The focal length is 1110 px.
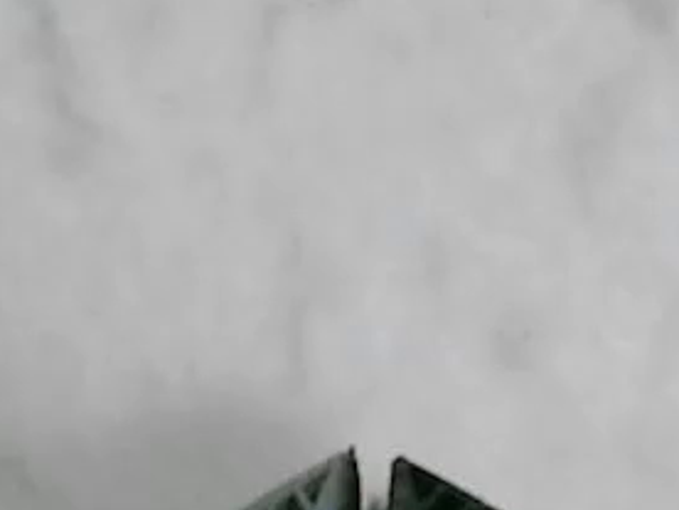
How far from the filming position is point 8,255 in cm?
14.9

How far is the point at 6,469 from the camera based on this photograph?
14.3 cm

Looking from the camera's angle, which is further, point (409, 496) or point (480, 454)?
point (480, 454)

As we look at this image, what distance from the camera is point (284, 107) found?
14.9cm

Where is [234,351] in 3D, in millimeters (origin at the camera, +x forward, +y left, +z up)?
(143, 13, -12)

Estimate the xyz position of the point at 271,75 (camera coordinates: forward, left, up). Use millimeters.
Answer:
(150, 9, 24)

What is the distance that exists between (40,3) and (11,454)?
0.198ft

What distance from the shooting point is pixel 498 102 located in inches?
5.78

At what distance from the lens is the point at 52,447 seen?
0.470 feet

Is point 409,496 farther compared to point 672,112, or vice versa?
point 672,112

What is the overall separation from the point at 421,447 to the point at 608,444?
2.4cm

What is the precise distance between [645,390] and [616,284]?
0.014 m

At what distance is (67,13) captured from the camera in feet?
0.508

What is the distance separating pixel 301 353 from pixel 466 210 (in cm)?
2.8

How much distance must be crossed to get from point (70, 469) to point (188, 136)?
45 mm

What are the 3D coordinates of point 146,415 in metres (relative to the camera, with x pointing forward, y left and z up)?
(0.143, 0.024, -0.020)

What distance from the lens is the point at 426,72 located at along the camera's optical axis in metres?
0.149

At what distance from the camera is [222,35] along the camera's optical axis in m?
0.152

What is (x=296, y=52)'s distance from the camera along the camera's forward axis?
0.151 metres
